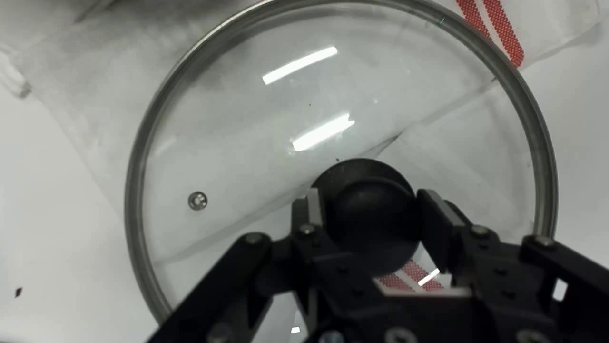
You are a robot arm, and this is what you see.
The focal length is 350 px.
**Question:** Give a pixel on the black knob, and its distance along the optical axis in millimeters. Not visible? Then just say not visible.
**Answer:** (x=373, y=238), 158 millimeters

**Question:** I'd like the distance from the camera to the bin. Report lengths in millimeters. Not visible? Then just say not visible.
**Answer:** not visible

